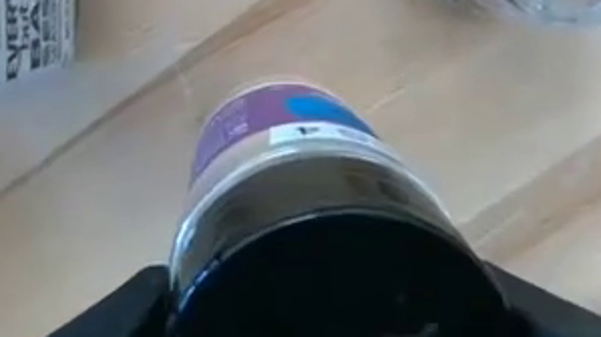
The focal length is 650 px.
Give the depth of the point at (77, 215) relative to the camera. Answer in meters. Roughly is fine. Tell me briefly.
The point at (77, 215) has a depth from the camera of 0.19 m.
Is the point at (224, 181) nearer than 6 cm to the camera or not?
No
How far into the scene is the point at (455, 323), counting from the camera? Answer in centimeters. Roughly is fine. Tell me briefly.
The point at (455, 323) lies at roughly 8 cm from the camera.
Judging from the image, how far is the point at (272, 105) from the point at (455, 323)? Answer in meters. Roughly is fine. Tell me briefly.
The distance of the point at (272, 105) from the point at (455, 323) is about 0.06 m.
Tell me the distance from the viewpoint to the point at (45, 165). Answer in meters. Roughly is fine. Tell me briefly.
The camera is separated from the point at (45, 165) by 0.19 m.
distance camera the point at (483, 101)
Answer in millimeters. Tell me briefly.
Measured from the camera, the point at (483, 101) is 194 mm away.
